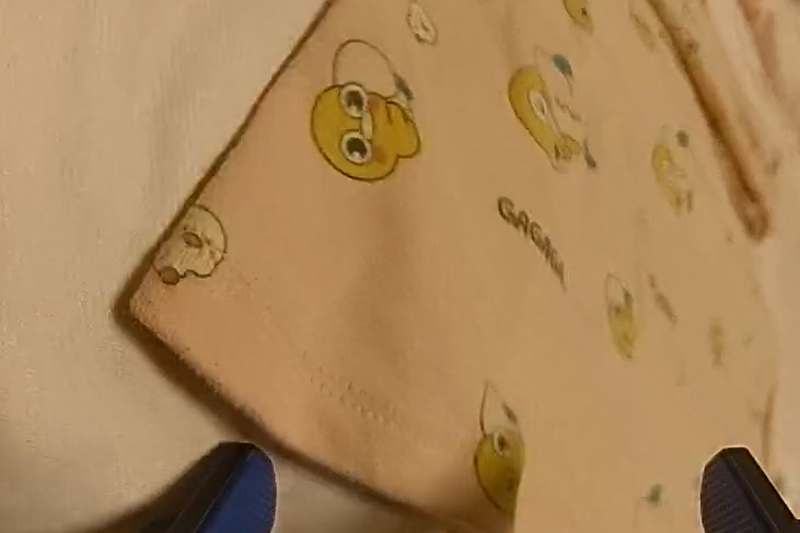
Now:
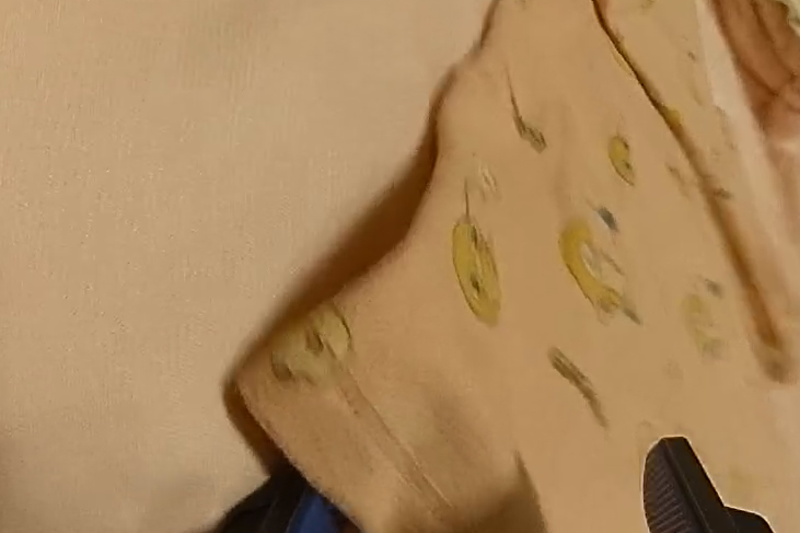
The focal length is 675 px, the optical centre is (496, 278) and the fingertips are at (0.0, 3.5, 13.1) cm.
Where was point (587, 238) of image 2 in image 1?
[538, 85]
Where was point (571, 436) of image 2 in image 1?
[525, 292]
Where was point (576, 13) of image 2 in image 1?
out of view
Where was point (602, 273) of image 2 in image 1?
[557, 120]
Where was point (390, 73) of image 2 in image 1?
out of view
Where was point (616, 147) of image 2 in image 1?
out of view
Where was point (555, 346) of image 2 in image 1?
[504, 196]
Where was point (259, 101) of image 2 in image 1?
out of view
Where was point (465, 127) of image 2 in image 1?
out of view
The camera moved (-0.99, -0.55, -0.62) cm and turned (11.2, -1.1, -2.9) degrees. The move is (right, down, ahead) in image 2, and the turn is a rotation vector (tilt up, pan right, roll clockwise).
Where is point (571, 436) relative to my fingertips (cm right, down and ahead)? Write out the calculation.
In image 1: (525, 292)
Lens distortion: small
Without the rotation = (525, 292) rotated by (-11.2, 1.1, 2.9) degrees = (535, 428)
Shift in x = 535 - 571 = -36 px
Pixels from centre = 535 - 496 = 39 px
Depth = (focal length · move right - pixels from centre · move ahead) / shift = (675 · (-0.99) - 39 · (-0.62)) / (-36) = (-668.25 - (-24.18)) / (-36) = -644.07 / (-36) = 17.9 cm
Right of the camera = (x - centre x) · depth / focal length = (571 - 496) · 17.9 / 675 = 2.0 cm
Down from the camera = (y - centre y) · depth / focal length = (436 - 278) · 17.9 / 675 = 4.2 cm
From the fingertips = (right, down, depth) - fingertips = (2.0, 4.2, 17.9) - (0.0, 3.5, 13.1) = (2.0, 0.7, 4.8) cm
Between the fingers? no
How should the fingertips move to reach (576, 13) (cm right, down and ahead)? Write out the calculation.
In image 1: out of view, so can't triangulate
Depth ≈ 26.4 cm
Right of the camera ≈ 3.3 cm
Down from the camera ≈ -11.0 cm
From the fingertips = (right, down, depth) - fingertips = (3.3, -11.0, 26.4) - (0.0, 3.5, 13.1) = (3.3, -14.5, 13.3) cm
Between the fingers? no
